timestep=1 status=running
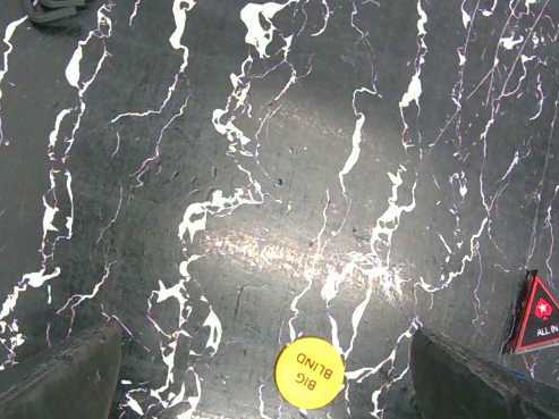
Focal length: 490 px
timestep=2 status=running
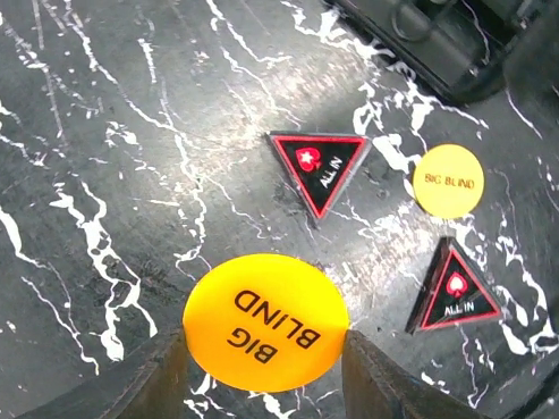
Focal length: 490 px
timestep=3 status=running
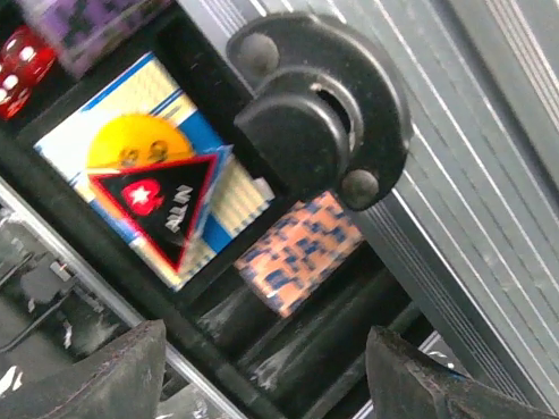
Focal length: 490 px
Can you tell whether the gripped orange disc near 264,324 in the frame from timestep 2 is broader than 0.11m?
no

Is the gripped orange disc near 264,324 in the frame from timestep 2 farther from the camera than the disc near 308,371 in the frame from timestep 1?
no

